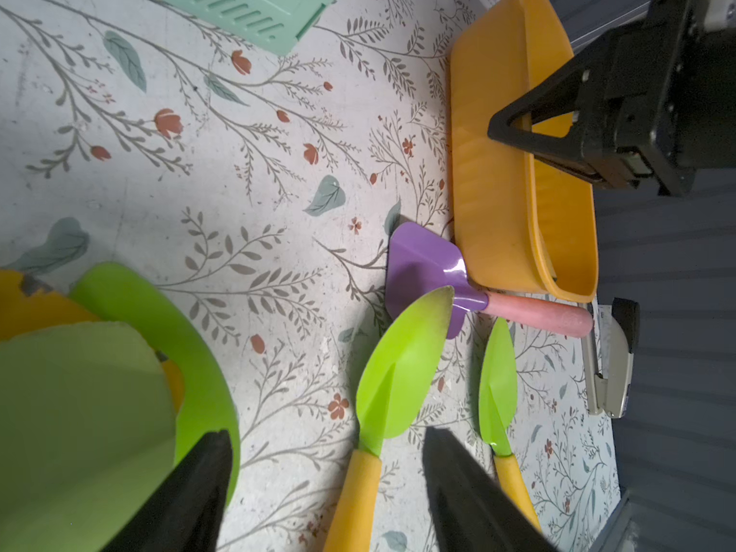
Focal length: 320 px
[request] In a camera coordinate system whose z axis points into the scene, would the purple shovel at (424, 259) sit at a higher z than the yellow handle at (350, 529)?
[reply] yes
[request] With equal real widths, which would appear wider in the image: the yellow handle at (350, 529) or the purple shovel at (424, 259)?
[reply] the yellow handle
